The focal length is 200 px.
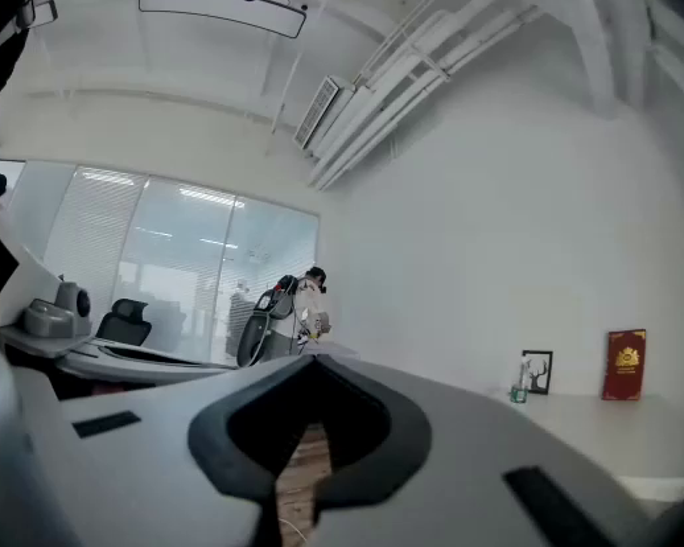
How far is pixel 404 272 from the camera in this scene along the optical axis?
159.1cm

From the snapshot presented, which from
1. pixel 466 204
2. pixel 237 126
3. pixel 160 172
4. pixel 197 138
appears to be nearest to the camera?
pixel 466 204

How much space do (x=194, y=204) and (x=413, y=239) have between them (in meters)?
2.311

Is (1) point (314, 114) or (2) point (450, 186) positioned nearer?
(2) point (450, 186)

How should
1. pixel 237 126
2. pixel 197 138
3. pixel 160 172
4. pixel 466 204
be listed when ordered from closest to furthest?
pixel 466 204
pixel 160 172
pixel 197 138
pixel 237 126

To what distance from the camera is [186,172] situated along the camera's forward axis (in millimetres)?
1746

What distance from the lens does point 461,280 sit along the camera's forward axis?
1.169 metres

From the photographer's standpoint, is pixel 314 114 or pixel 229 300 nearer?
pixel 314 114

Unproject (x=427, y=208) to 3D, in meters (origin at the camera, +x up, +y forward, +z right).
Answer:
(0.497, 1.456, 0.666)

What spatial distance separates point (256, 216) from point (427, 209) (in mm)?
1844

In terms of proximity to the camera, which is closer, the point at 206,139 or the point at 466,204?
the point at 466,204

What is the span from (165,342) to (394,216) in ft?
8.767

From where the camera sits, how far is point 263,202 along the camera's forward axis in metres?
2.237

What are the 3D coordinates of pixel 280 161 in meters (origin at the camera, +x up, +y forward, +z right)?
(1.498, 2.355, -0.799)

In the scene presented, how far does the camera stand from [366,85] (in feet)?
4.222

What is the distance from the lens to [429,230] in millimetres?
1415

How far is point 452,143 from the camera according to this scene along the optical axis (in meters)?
1.253

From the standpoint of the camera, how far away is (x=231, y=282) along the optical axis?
2.014 m

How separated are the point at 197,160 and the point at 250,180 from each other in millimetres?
707

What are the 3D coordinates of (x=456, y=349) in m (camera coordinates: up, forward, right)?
(-0.465, 1.123, 0.705)

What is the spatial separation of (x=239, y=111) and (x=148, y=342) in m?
3.086

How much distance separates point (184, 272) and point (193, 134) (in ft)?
5.793

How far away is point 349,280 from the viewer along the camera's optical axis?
89.96 inches
